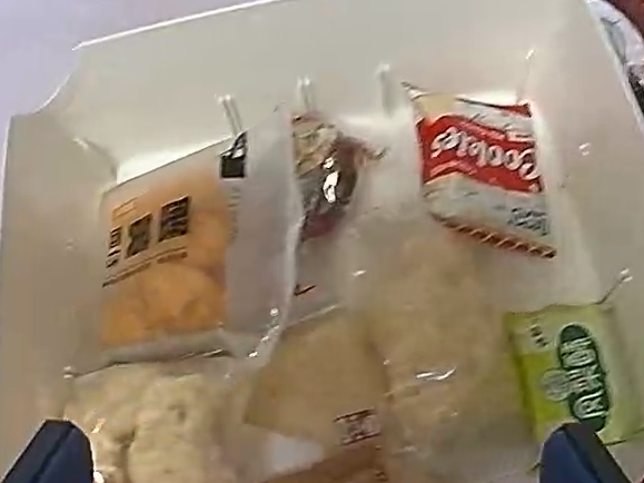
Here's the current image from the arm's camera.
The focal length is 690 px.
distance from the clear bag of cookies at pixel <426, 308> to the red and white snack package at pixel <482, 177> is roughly seven centimetres
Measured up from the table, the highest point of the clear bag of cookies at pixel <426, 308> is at six centimetres.
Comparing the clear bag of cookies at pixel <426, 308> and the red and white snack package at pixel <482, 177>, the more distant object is the red and white snack package.
